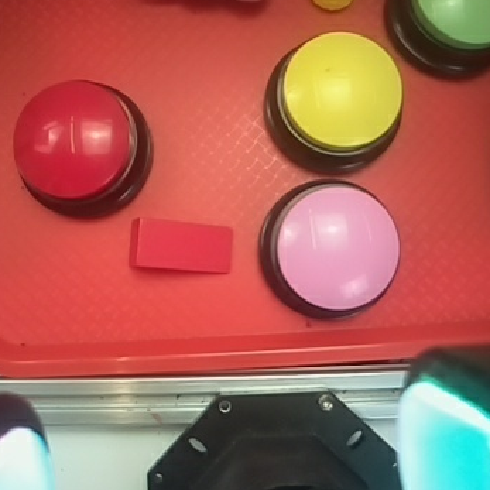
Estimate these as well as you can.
From the camera's view, which side of the red button @ 79,146 should you push, left or right, to slide it away from the pink button @ 333,246?
(A) left
(B) right
(B) right
Suppose two copies of the pink button @ 333,246 slid sideways at the same speed in opposite directions. Which way, right or left, is the one that exits the photo last going?
(A) left
(B) right
(A) left
In a top-to-bottom list of what's in the photo, would the red button @ 79,146 be placed ahead of the red block @ 180,246?
(A) no
(B) yes
(B) yes
If the photo were flipped upside down, which of the pink button @ 333,246 or the red button @ 79,146 would end up nearer the top edge?
(A) the red button
(B) the pink button
(B) the pink button
Which piece, left or right, would the red block @ 180,246 land in if the picture were sliced top to bottom at a point between the red block @ 180,246 and the red button @ 79,146?
(A) left
(B) right
(B) right
